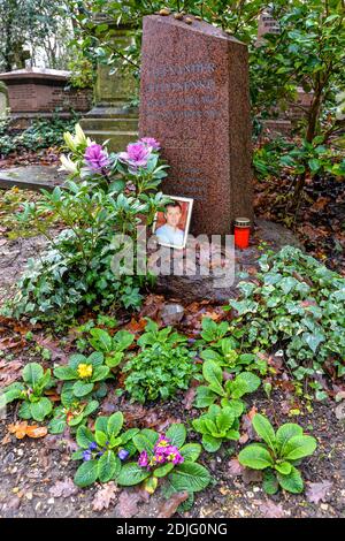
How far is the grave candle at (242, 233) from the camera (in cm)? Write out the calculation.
Endpoints: (242, 217), (241, 249)
Actual size ~ 24.5 cm
Size in the image = sqrt((242 - 241)**2 + (249 - 217)**2) = 32 px
Focal length ~ 380 px
Depth = focal length * actual size / size in the image = 380 * 24.5 / 32 = 290.9 cm
